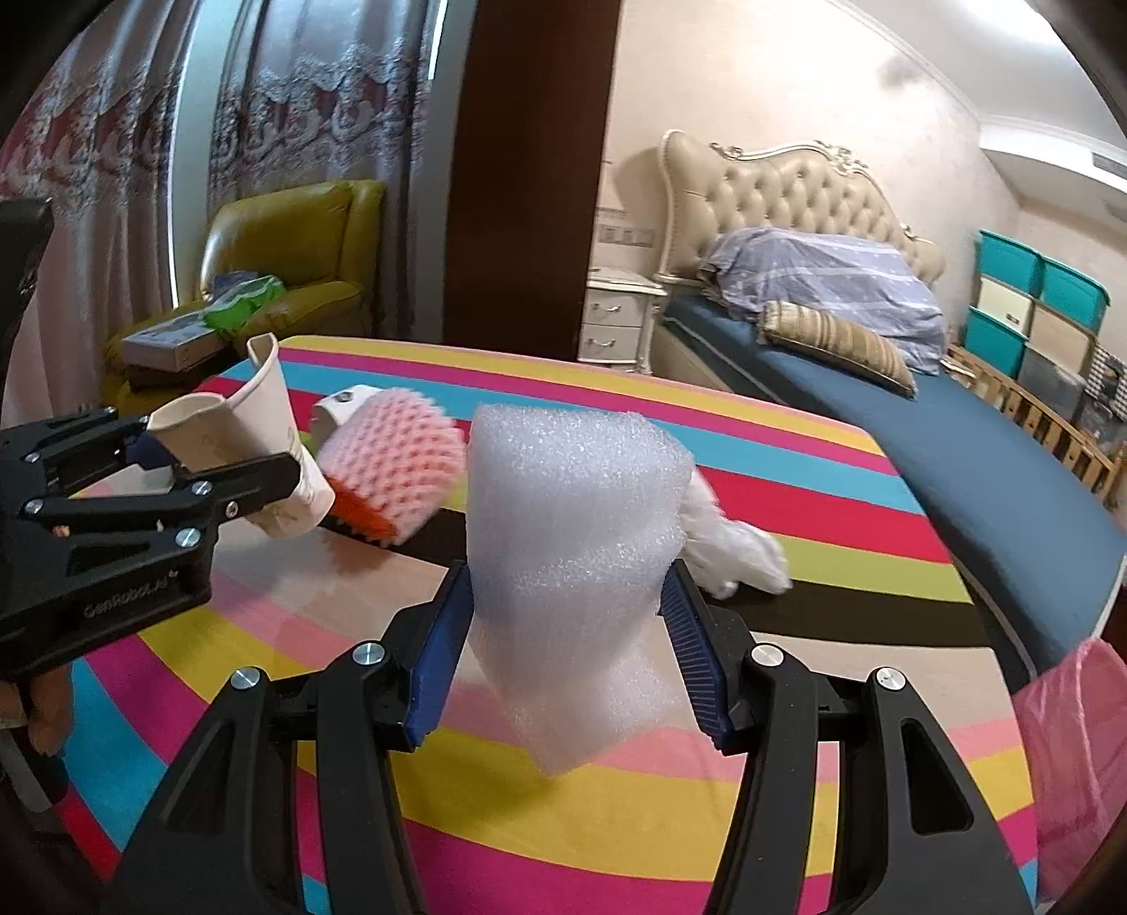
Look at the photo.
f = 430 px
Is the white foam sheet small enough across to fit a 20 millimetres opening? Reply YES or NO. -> NO.
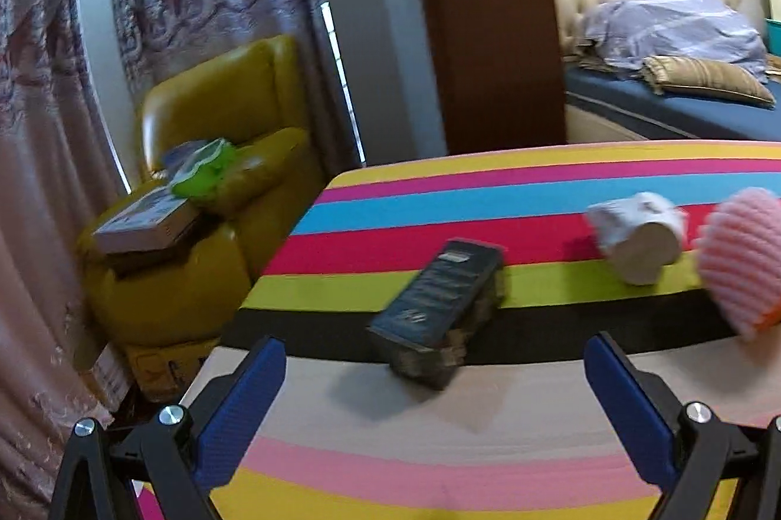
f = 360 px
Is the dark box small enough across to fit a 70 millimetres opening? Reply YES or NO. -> YES.
